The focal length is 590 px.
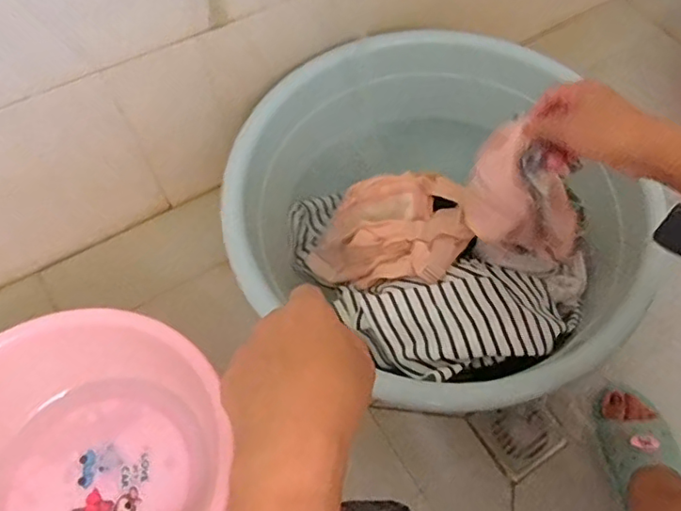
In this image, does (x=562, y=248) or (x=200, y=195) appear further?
(x=200, y=195)

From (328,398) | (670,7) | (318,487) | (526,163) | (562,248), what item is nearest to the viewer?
(318,487)

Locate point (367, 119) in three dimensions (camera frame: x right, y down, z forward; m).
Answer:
(0.045, -0.213, 0.909)

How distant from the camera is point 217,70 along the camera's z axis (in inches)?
30.98

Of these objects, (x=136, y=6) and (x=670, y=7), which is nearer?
(x=136, y=6)

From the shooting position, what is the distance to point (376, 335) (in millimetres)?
714

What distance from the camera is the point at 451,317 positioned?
0.681 m

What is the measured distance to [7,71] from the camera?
65.6 cm

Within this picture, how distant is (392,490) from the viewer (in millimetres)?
738

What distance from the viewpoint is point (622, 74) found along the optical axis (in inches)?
45.11

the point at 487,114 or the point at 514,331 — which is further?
the point at 487,114

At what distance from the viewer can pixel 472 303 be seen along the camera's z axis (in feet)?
2.238

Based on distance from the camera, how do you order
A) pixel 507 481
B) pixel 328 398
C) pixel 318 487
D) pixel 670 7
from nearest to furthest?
pixel 318 487
pixel 328 398
pixel 507 481
pixel 670 7

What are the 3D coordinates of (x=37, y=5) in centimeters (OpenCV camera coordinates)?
(-30.4, -25.4, 61.3)

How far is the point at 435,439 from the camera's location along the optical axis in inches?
30.75

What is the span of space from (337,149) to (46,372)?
1.666 feet

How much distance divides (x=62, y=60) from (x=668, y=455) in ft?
2.796

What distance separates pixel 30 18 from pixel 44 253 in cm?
37.5

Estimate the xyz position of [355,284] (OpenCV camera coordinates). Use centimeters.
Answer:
(2.3, 3.8, 79.7)

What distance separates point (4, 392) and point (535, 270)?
0.679m

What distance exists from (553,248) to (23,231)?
0.699 meters

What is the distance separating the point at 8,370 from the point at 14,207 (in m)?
0.208

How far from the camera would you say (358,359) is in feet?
1.004
